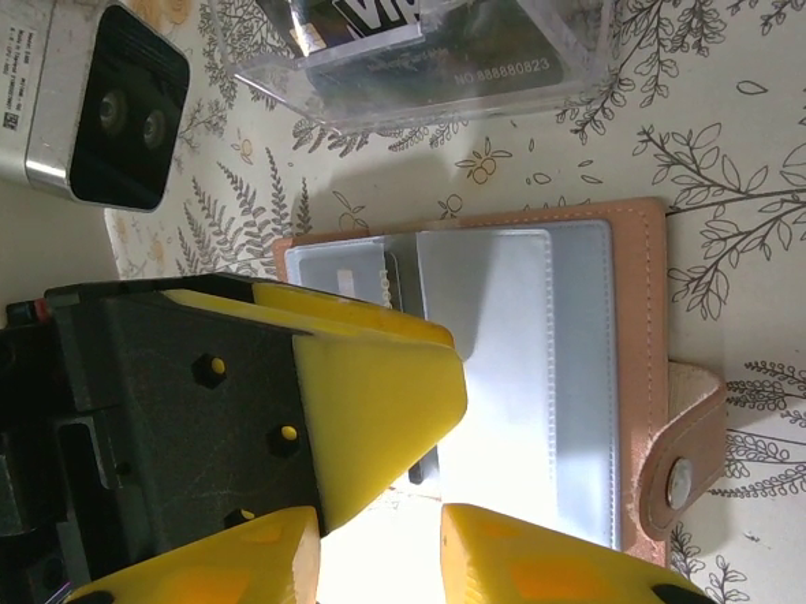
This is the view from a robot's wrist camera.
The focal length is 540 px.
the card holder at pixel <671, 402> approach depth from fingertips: 4.0 centimetres
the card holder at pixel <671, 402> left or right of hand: Right
